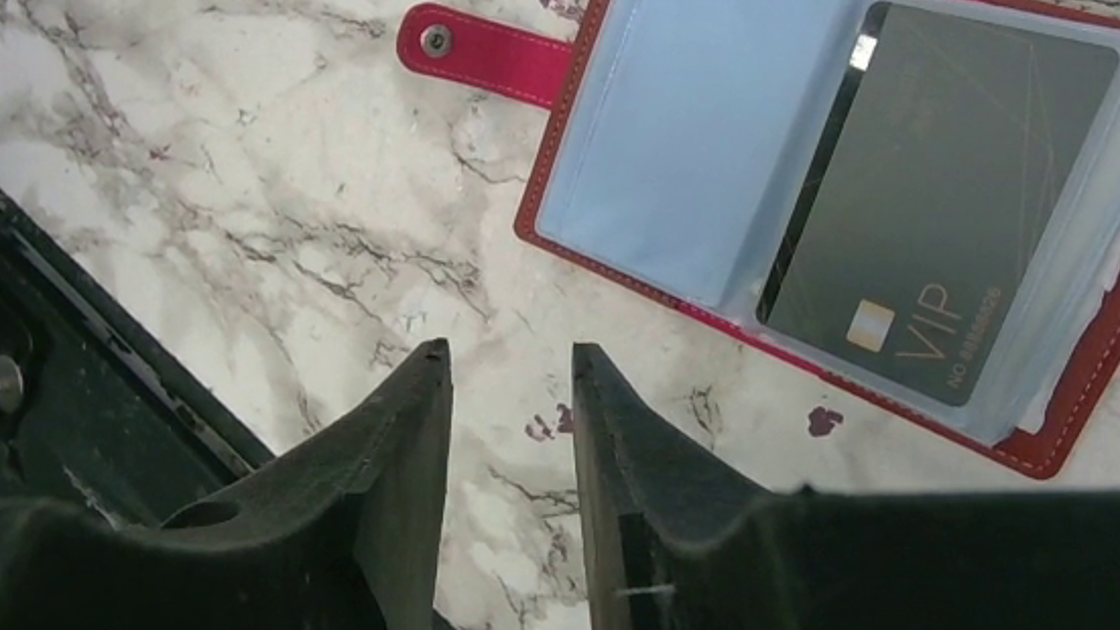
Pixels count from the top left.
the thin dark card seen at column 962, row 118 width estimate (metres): 0.054
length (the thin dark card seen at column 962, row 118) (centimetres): 8.7
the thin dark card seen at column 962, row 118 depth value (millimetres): 187
